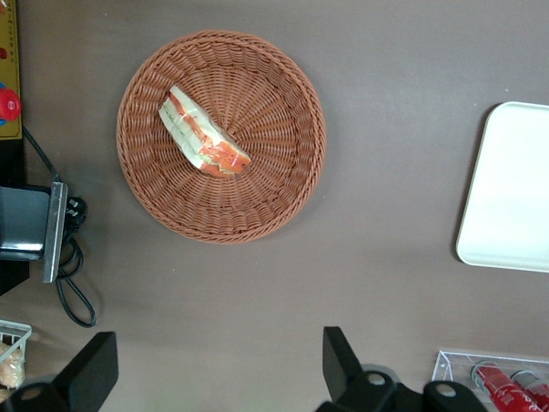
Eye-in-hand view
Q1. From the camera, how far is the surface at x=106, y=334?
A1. 5.4 inches.

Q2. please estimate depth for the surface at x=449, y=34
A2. 20.7 inches.

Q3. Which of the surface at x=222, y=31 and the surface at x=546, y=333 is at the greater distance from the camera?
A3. The surface at x=546, y=333.

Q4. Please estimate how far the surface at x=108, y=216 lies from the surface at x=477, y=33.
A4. 25.0 inches.

